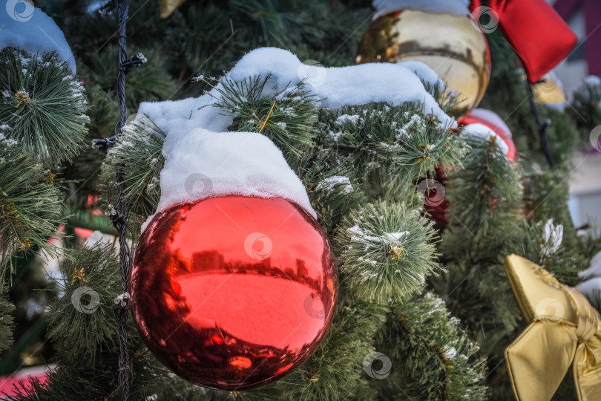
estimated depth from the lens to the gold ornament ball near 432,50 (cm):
112.2
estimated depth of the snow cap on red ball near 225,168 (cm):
79.7
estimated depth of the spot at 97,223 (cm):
119.1
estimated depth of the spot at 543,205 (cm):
126.3
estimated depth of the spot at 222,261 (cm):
75.9
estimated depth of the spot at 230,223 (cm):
76.9
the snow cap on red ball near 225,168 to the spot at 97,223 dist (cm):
46.0
